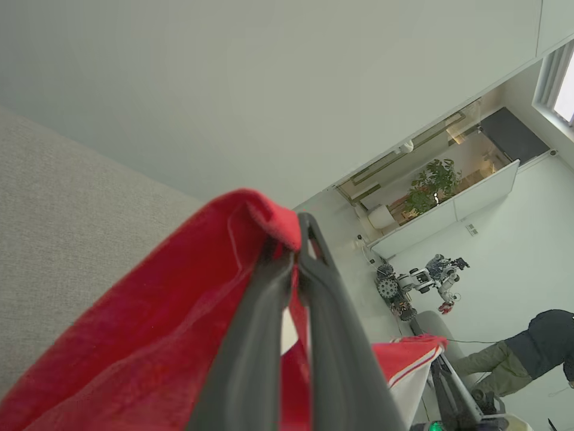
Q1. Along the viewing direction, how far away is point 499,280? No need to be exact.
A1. 3.51 meters

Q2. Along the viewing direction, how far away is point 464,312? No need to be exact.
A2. 3.56 meters

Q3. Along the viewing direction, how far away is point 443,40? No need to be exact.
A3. 0.66 meters

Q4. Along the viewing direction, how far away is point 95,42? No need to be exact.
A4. 0.47 meters

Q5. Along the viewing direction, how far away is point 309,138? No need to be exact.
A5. 0.80 meters

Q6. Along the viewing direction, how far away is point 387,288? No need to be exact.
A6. 3.33 meters

